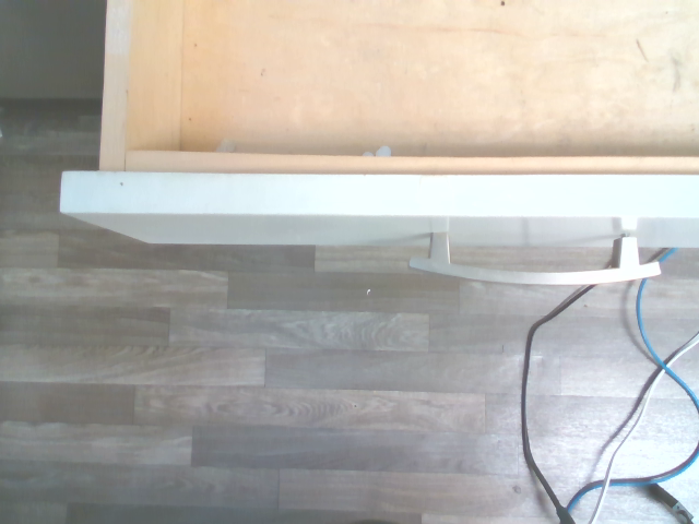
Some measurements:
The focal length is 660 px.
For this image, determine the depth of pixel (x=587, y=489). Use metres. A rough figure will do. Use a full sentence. Measured from the camera, pixel (x=587, y=489) is 1.10 m away.
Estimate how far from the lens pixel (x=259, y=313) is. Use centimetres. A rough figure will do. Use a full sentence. Pixel (x=259, y=313) is at a depth of 115 cm.
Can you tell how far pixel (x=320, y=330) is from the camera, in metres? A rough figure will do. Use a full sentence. From where the picture was taken, pixel (x=320, y=330) is about 1.14 m away.
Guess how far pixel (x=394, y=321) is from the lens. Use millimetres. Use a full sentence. Measured from the camera, pixel (x=394, y=321) is 1135 mm away.
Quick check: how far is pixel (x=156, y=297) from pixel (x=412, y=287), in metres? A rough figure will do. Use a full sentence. A straight line from pixel (x=156, y=297) to pixel (x=412, y=287) would be 0.44 m long.
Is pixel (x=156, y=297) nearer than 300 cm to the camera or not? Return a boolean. true
